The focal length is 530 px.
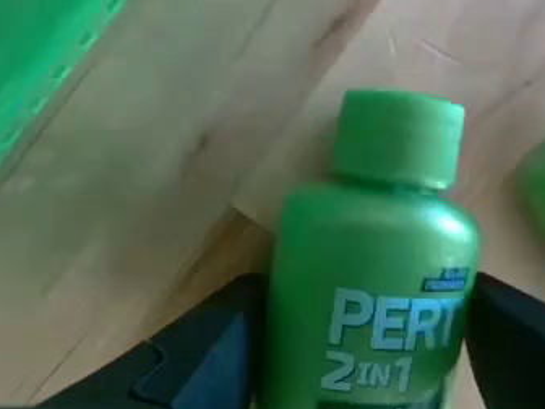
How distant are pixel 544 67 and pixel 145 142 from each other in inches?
3.09

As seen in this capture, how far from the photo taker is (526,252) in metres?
0.106

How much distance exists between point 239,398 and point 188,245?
3.0 cm

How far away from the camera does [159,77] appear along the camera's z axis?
0.095 meters

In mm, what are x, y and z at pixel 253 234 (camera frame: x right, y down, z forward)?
(-3, 6, 102)

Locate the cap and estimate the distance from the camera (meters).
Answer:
[401,137], 0.083 meters

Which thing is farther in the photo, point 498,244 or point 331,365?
point 498,244

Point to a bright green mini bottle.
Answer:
[381,299]

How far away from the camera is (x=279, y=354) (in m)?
0.089

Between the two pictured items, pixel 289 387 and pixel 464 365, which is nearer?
pixel 289 387

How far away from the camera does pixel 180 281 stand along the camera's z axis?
0.102 meters

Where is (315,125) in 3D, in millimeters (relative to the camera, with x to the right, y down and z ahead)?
(8, -15, 99)

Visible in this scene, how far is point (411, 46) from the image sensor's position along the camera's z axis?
97 mm

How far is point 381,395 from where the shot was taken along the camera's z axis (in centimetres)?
8.3

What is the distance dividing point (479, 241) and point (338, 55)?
0.139ft

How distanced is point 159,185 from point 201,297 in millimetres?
23

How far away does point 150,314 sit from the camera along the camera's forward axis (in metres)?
0.103

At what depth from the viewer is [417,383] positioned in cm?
8.4
